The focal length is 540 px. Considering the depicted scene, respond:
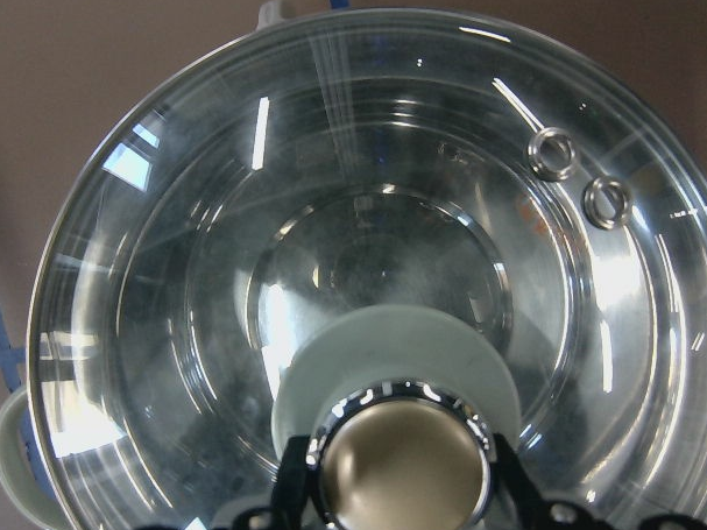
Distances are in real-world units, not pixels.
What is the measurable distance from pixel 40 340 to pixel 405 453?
0.13 m

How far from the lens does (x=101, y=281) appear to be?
0.20 meters

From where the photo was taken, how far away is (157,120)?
18.6 centimetres

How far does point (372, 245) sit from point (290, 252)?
0.04 m

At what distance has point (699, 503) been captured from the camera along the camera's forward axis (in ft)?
0.61

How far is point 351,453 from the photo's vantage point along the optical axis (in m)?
0.13

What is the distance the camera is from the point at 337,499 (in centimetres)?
12.8

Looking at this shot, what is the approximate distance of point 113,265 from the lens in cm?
20.5

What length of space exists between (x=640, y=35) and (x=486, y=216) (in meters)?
0.13

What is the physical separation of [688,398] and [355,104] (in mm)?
166

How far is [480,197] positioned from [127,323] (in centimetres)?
16.9

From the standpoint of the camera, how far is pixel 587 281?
0.24 meters

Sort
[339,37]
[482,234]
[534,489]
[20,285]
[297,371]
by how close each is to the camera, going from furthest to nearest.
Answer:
1. [20,285]
2. [482,234]
3. [339,37]
4. [297,371]
5. [534,489]

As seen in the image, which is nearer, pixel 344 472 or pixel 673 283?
pixel 344 472

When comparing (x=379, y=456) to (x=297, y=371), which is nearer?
(x=379, y=456)

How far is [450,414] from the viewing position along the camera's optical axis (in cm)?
12.8

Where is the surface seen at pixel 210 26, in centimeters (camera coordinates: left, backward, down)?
(7.8, -29.2, -13.0)

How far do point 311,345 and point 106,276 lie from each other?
96 mm

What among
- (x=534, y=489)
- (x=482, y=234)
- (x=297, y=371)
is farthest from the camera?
(x=482, y=234)

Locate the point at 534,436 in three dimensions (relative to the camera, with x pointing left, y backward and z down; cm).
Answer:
(-8.7, -25.7, 8.2)

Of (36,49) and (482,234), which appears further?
(36,49)

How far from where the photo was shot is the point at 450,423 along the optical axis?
5.01 inches

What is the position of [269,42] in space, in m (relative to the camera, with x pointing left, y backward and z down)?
(0.027, -0.175, -0.072)
